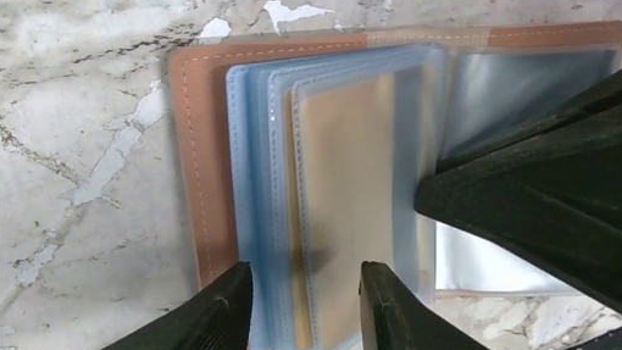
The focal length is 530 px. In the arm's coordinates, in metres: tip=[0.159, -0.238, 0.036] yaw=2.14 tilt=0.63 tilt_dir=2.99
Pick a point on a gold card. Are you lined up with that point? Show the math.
Gold card: pixel (346, 194)
Spot straight below the gripper: (290, 254)
Offset right in the picture ≈ 0.019 m
Offset up in the picture ≈ 0.015 m
Picture right, in the arm's axes = (cos(yaw), sin(yaw)) = (cos(2.14), sin(2.14)) = (-0.539, 0.842)
Picture up, in the arm's axes = (-sin(yaw), cos(yaw)) = (-0.842, -0.539)
Move = offset right × picture right + offset up × picture up = 0.019 × (-0.539, 0.842) + 0.015 × (-0.842, -0.539) = (-0.023, 0.008) m
Goal = tip + move = (0.159, -0.238) + (-0.023, 0.008) = (0.136, -0.230) m
Distance to move = √((-0.023)² + 0.008²) = 0.024 m
Lined up (within 0.02 m)? 0.024 ≥ 0.02, so no
